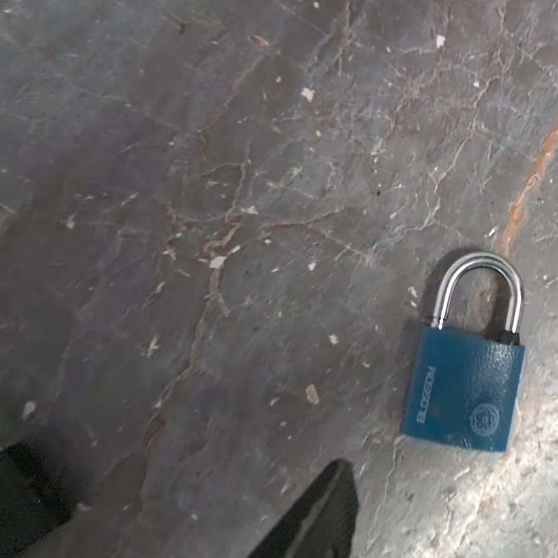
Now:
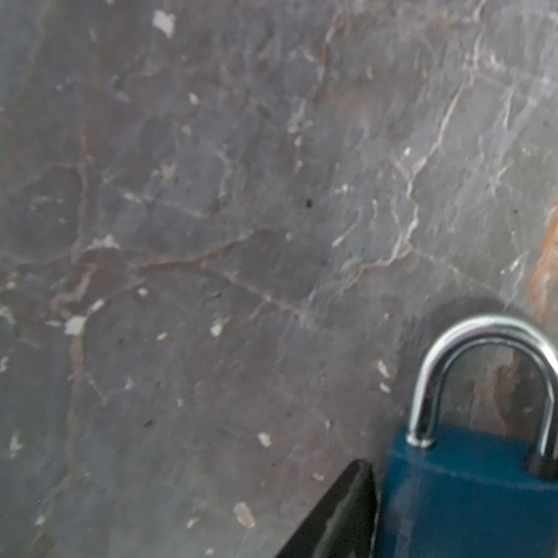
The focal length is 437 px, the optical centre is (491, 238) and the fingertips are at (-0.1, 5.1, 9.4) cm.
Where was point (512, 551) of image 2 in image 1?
[493, 379]
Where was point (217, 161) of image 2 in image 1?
[327, 167]
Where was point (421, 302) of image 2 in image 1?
[439, 251]
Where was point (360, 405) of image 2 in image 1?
[397, 315]
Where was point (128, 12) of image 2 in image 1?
[288, 87]
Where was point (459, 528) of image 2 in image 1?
[463, 366]
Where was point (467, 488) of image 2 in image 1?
[468, 343]
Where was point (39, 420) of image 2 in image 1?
[176, 327]
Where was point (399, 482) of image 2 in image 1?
[428, 343]
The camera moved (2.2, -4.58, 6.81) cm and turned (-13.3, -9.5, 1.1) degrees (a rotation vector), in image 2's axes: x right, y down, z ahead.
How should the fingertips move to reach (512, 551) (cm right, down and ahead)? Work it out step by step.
In image 1: (493, 379)
Lens distortion: small
With the camera's turn undone = (493, 379) rotated by (13.3, 9.5, -1.1) degrees = (566, 273)
Parallax in y = 273 - 551 = -278 px
Pixels from centre = 273 - 238 = 35 px
Depth = (focal length * move down - pixels from centre * move ahead) / parallax = (437 * (-4.58) - 35 * 6.81) / (-278) = (-2001.46 - 238.35) / (-278) = -2239.81 / (-278) = 8.1 cm
Right of the camera ~ 0.4 cm
Down from the camera ~ 5.4 cm
Offset = (right, down, depth) - fingertips = (0.4, 5.4, 8.1) - (-0.1, 5.1, 9.4) = (0.5, 0.3, -1.3) cm
Between the fingers? yes
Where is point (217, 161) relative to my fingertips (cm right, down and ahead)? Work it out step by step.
In image 1: (327, 167)
Lens distortion: small
With the camera's turn undone = (327, 167) rotated by (13.3, 9.5, -1.1) degrees = (396, 66)
Parallax in x = 396 - 217 = 179 px
Pixels from centre = 396 - 491 = -95 px
Depth = (focal length * move right - pixels from centre * move ahead) / parallax = (437 * 2.2 - (-95) * 6.81) / 179 = (961.4 - (-646.95)) / 179 = 1608.35 / 179 = 9.0 cm
Right of the camera = (x - centre x) * depth / focal length = (217 - 491) * 9.0 / 437 = -5.6 cm
Down from the camera = (y - centre y) * depth / focal length = (161 - 238) * 9.0 / 437 = -1.6 cm
Offset = (right, down, depth) - fingertips = (-5.6, -1.6, 9.0) - (-0.1, 5.1, 9.4) = (-5.5, -6.7, -0.4) cm
Between the fingers? no
